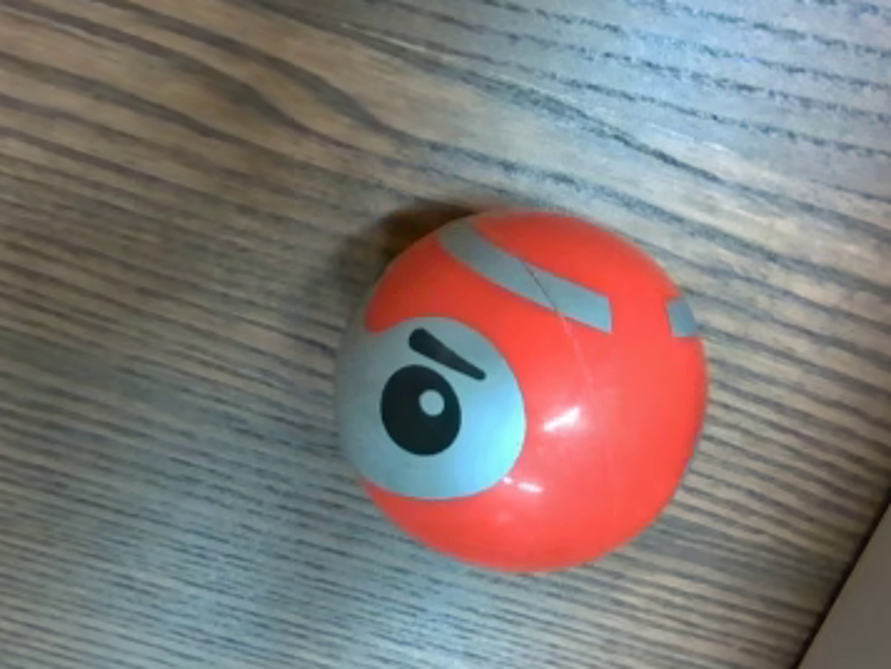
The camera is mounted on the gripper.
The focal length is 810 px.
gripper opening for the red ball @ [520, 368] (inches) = 2.1
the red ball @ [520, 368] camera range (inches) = 4.2
